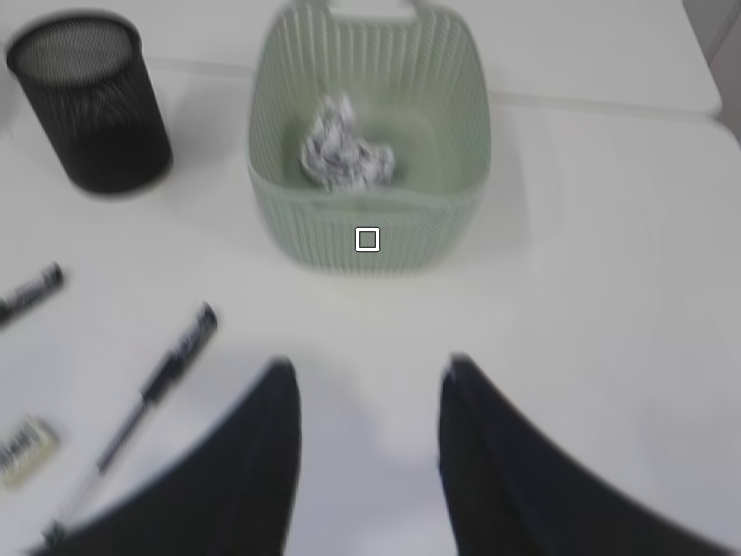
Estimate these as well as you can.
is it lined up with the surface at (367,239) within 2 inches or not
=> No.
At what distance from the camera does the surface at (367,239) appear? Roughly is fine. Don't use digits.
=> Fourteen inches.
